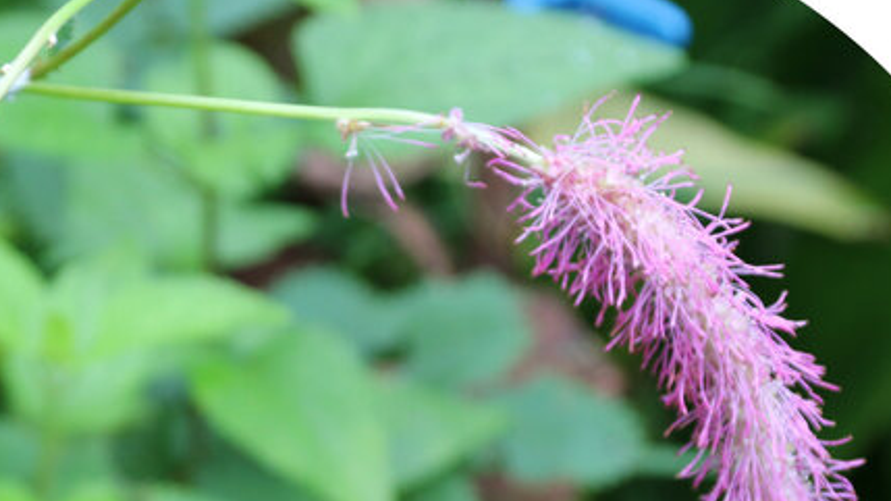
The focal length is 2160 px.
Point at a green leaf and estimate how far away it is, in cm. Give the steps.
Location: (468, 59)
Edges: (298, 55), (680, 59)
Size in the image = √((680 - 298)² + (59 - 55)²) = 382 px
Actual size ≈ 7.5 cm
Depth = focal length × actual size / size in the image = 2160 × 7.5 / 382 = 42.4 cm
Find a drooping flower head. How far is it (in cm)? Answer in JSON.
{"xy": [696, 354], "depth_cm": 29.3}
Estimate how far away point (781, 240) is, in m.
0.57
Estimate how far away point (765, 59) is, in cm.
56.9
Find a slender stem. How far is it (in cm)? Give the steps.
Location: (241, 104)
Edges: (25, 88), (445, 121)
Size in the image = √((445 - 25)² + (121 - 88)²) = 421 px
Actual size ≈ 5.5 cm
Depth = focal length × actual size / size in the image = 2160 × 5.5 / 421 = 28.2 cm
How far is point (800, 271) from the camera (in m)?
0.56
